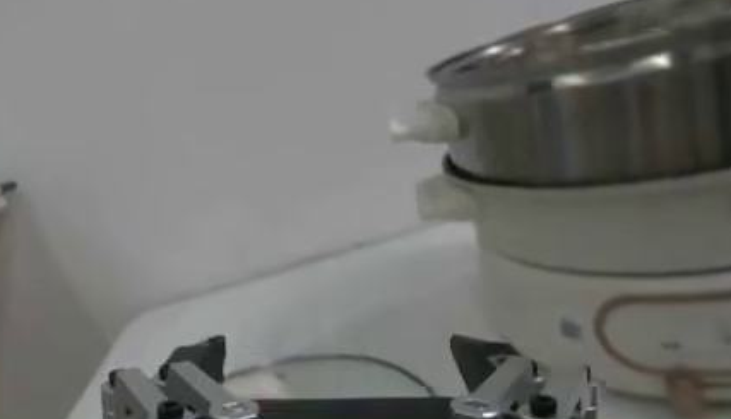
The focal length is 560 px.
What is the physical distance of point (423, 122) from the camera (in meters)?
0.393

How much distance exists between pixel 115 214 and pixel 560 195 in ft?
1.933

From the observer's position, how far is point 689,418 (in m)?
0.325

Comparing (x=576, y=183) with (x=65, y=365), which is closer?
(x=576, y=183)

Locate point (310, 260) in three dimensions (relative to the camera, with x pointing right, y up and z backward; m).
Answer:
(-0.075, -0.069, -0.753)

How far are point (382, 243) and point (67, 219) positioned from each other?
0.419m

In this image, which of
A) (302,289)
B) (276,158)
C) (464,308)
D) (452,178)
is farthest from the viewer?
(276,158)

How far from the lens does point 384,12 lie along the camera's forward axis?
0.691 metres

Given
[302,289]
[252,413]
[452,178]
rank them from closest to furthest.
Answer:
[252,413] → [452,178] → [302,289]

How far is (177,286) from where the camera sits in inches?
29.45

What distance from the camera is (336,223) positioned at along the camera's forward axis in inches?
29.53

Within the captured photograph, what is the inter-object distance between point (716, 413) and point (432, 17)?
1.694 ft

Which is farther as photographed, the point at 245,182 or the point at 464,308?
the point at 245,182

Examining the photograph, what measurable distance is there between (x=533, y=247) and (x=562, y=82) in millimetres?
109

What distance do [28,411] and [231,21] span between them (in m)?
0.628

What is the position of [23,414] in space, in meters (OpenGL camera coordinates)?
(-0.502, -0.301, -0.772)

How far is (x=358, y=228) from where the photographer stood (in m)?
0.755

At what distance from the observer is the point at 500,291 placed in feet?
1.374

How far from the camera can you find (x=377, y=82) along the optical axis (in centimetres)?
71.1

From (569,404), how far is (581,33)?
42.8cm

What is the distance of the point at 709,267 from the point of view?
0.998 ft

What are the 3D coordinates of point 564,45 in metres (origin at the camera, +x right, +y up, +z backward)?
(0.173, 0.144, -0.513)

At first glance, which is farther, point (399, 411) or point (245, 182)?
point (245, 182)
